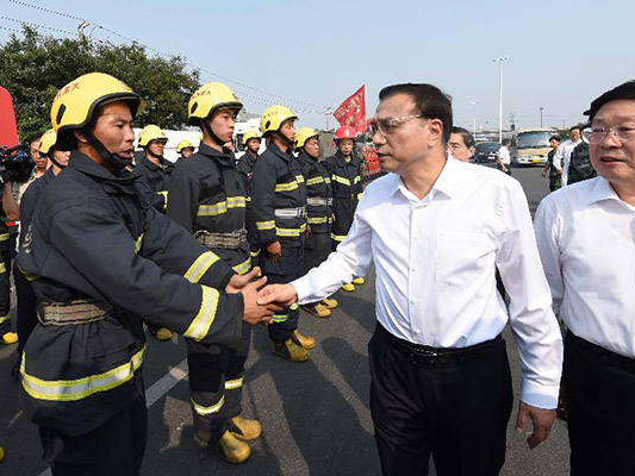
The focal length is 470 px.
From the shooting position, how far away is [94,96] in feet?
6.53

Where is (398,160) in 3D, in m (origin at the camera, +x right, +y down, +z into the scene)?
(0.34, -0.32, 1.95)

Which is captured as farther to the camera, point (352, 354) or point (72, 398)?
point (352, 354)

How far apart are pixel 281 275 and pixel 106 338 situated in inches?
113

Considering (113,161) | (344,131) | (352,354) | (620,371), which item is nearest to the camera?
(620,371)

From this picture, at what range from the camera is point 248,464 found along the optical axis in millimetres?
3064

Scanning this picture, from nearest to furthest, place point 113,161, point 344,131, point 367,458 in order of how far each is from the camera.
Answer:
point 113,161 → point 367,458 → point 344,131

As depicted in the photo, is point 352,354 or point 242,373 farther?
point 352,354

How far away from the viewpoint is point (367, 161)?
20.4m

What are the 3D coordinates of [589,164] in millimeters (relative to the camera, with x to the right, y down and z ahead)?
(3569, -963, 6211)

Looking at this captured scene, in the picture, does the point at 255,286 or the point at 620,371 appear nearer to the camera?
the point at 620,371

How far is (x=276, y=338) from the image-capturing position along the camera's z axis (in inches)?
182

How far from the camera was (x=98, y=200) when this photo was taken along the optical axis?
1883 millimetres

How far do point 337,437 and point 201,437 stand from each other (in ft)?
3.07

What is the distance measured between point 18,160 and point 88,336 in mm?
2883

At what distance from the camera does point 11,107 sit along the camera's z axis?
8.90 meters

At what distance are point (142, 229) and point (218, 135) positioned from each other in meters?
1.34

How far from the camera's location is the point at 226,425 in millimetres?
3281

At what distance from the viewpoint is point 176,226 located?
2455mm

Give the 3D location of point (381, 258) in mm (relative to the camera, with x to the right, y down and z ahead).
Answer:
(278, 90, 2031)

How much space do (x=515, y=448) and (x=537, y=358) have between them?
1.68 meters

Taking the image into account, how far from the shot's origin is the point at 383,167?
6.68 ft

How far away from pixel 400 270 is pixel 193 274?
110 centimetres
